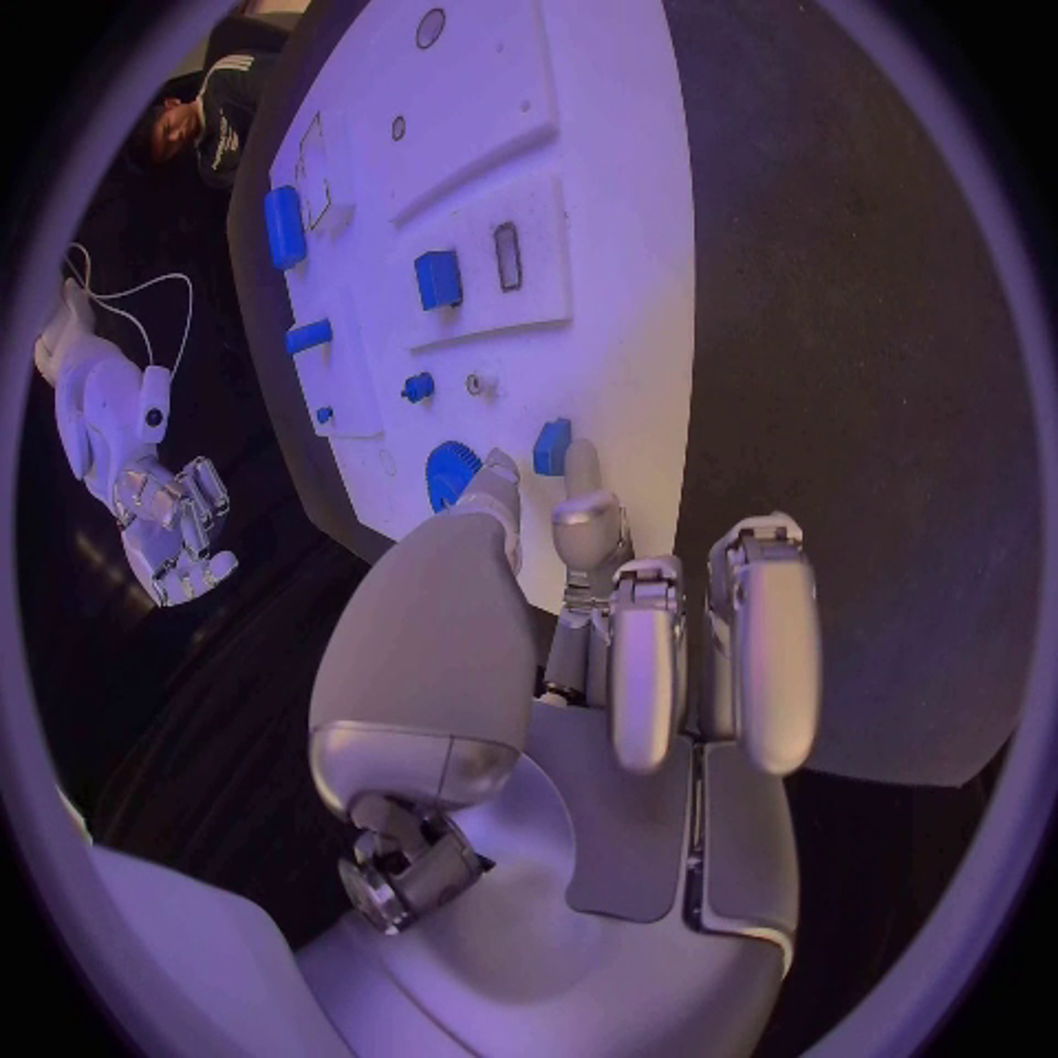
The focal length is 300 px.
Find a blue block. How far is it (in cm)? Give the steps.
Location: (439, 270)
Endpoints: (434, 251), (443, 305)
Apparent size = √((443 - 434)² + (305 - 251)²) = 55 px
Real size ≈ 2.4 cm
Depth = focal length · real size / apparent size = 300 · 2.4 / 55 = 13.1 cm
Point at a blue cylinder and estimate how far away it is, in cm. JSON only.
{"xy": [318, 331], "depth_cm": 19.3}
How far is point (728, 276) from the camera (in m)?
0.09
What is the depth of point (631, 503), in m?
0.16
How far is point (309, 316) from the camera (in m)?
0.22
